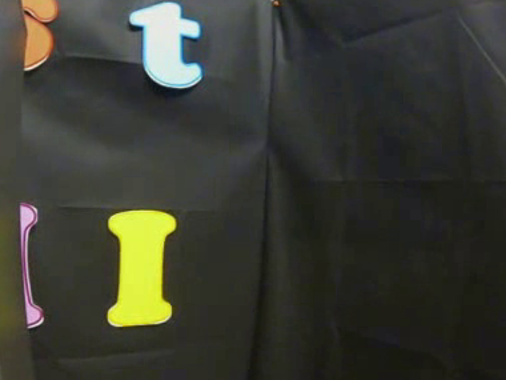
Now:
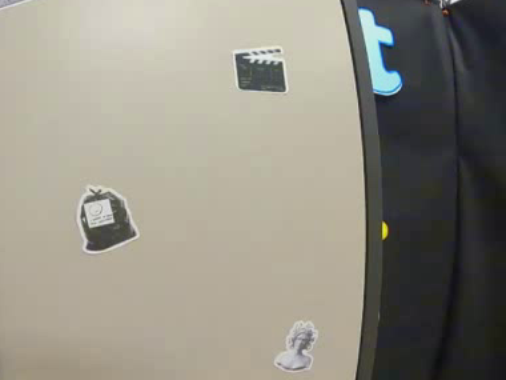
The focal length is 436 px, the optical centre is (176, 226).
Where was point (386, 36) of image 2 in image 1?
[192, 29]
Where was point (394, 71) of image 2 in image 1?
[195, 63]
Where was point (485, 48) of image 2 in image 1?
[306, 37]
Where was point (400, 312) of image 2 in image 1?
[196, 309]
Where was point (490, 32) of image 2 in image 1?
[312, 20]
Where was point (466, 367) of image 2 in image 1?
[278, 368]
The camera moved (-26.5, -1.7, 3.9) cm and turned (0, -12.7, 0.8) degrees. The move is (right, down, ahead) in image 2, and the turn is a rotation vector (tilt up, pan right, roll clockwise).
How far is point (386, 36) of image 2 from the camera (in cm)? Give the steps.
Match in image 1: (192, 29)
Lens distortion: too large to triangulate
Depth by eye ≈ 86.7 cm
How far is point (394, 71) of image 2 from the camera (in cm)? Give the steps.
Match in image 1: (195, 63)
Lens distortion: too large to triangulate
Depth by eye ≈ 87.8 cm
